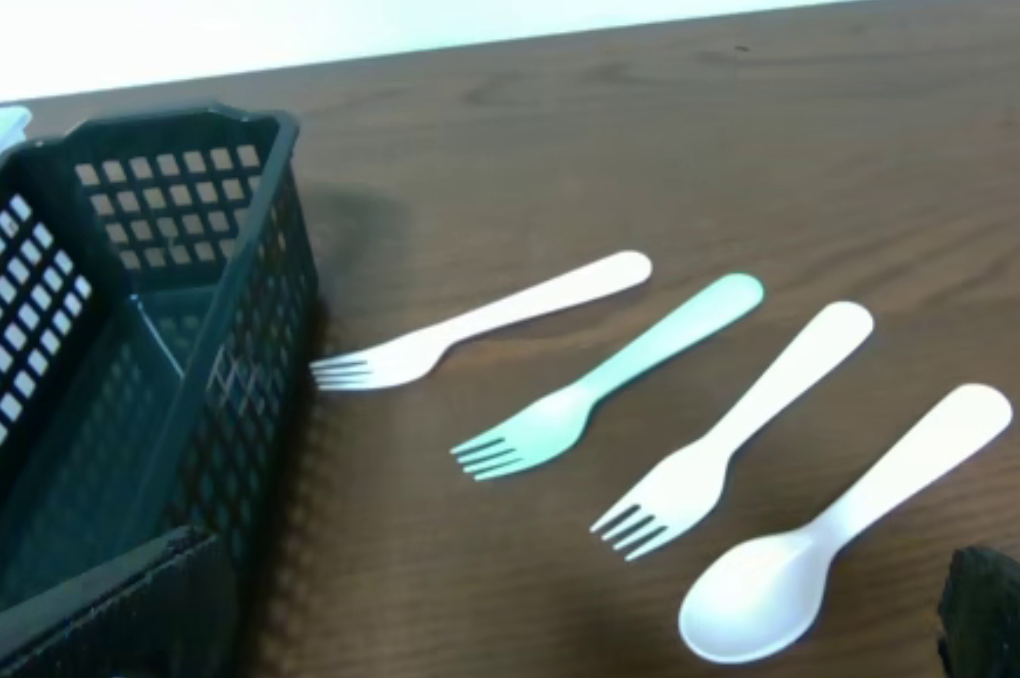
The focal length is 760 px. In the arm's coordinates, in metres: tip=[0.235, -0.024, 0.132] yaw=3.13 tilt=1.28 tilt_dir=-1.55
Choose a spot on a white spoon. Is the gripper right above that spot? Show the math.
White spoon: at (834, 531)
Where the gripper would land: below the image
Offset right in the image ≈ 0.069 m
Offset up in the image ≈ 0.097 m
Image right, in the arm's axes = (cos(yaw), sin(yaw)) = (cos(3.13), sin(3.13)) = (-1.000, 0.012)
Image up, in the arm's axes = (-sin(yaw), cos(yaw)) = (-0.012, -1.000)
Move = offset right × image right + offset up × image up = 0.069 × (-1.000, 0.012) + 0.097 × (-0.012, -1.000) = (-0.070, -0.096) m
Target = tip + move = (0.235, -0.024) + (-0.070, -0.096) = (0.165, -0.120) m
Length of the move = √((-0.070)² + (-0.096)²) = 0.119 m
Lined up (within 0.02 m)? 0.119 ≥ 0.02, so no
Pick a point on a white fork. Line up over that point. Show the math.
White fork: at (494, 323)
Where the gripper would land: below the image
Offset right in the image ≈ -0.055 m
Offset up in the image ≈ 0.208 m
Image right, in the arm's axes = (cos(yaw), sin(yaw)) = (cos(3.13), sin(3.13)) = (-1.000, 0.012)
Image up, in the arm's axes = (-sin(yaw), cos(yaw)) = (-0.012, -1.000)
Move = offset right × image right + offset up × image up = -0.055 × (-1.000, 0.012) + 0.208 × (-0.012, -1.000) = (0.053, -0.209) m
Target = tip + move = (0.235, -0.024) + (0.053, -0.209) = (0.288, -0.233) m
Length of the move = √(0.053² + (-0.209)²) = 0.216 m
Lined up before the move (within 0.02 m)? 0.216 ≥ 0.02, so no
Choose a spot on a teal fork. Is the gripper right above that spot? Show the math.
Teal fork: at (611, 377)
Where the gripper would land: below the image
Offset right in the image ≈ -0.004 m
Offset up in the image ≈ 0.172 m
Image right, in the arm's axes = (cos(yaw), sin(yaw)) = (cos(3.13), sin(3.13)) = (-1.000, 0.012)
Image up, in the arm's axes = (-sin(yaw), cos(yaw)) = (-0.012, -1.000)
Move = offset right × image right + offset up × image up = -0.004 × (-1.000, 0.012) + 0.172 × (-0.012, -1.000) = (0.002, -0.172) m
Target = tip + move = (0.235, -0.024) + (0.002, -0.172) = (0.237, -0.196) m
Length of the move = √(0.002² + (-0.172)²) = 0.172 m
Lined up (within 0.02 m)? 0.172 ≥ 0.02, so no
